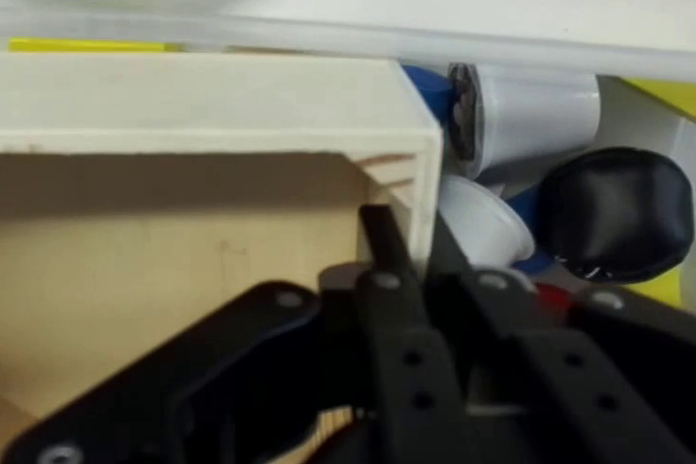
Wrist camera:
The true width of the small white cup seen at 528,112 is 34 millimetres.
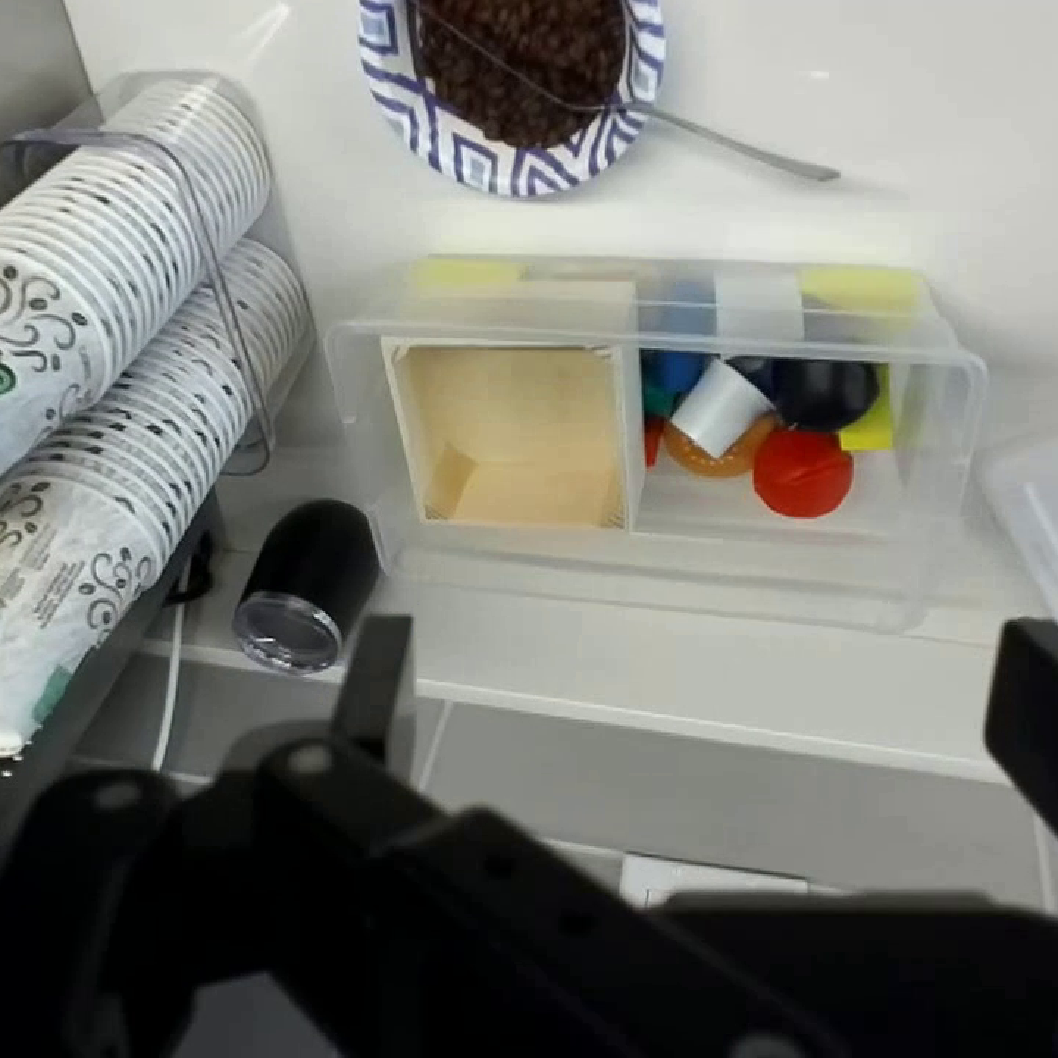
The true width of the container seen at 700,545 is 345 millimetres.
